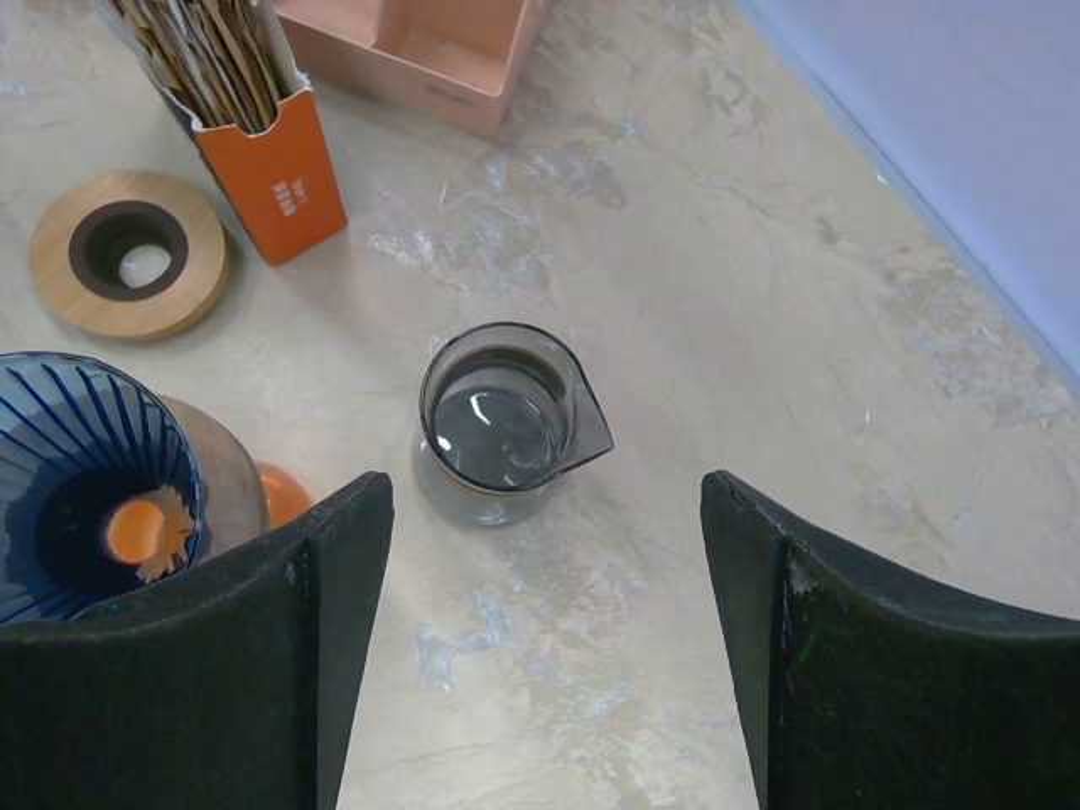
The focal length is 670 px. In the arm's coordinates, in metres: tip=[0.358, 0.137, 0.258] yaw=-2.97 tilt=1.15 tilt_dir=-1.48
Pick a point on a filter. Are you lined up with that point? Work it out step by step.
Filter: pixel (91, 446)
Going straight down, the gripper lands at: (480, 543)
Offset right in the image ≈ -0.144 m
Offset up in the image ≈ 0.025 m
Image right, in the arm's axes = (cos(yaw), sin(yaw)) = (cos(-2.97), sin(-2.97)) = (-0.985, -0.171)
Image up, in the arm's axes = (-sin(yaw), cos(yaw)) = (0.171, -0.985)
Move = offset right × image right + offset up × image up = -0.144 × (-0.985, -0.171) + 0.025 × (0.171, -0.985) = (0.146, 0.000) m
Goal = tip + move = (0.358, 0.137) + (0.146, 0.000) = (0.504, 0.137) m
Distance to move = √(0.146² + 0.000²) = 0.146 m
Lined up (within 0.02 m)? 0.146 ≥ 0.02, so no
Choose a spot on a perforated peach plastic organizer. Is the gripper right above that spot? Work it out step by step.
Perforated peach plastic organizer: pixel (365, 41)
Going straight down, the gripper lands at: (480, 543)
Offset right in the image ≈ -0.080 m
Offset up in the image ≈ 0.309 m
Image right, in the arm's axes = (cos(yaw), sin(yaw)) = (cos(-2.97), sin(-2.97)) = (-0.985, -0.171)
Image up, in the arm's axes = (-sin(yaw), cos(yaw)) = (0.171, -0.985)
Move = offset right × image right + offset up × image up = -0.080 × (-0.985, -0.171) + 0.309 × (0.171, -0.985) = (0.132, -0.291) m
Goal = tip + move = (0.358, 0.137) + (0.132, -0.291) = (0.490, -0.154) m
Distance to move = √(0.132² + (-0.291)²) = 0.320 m
Lined up (within 0.02 m)? 0.320 ≥ 0.02, so no
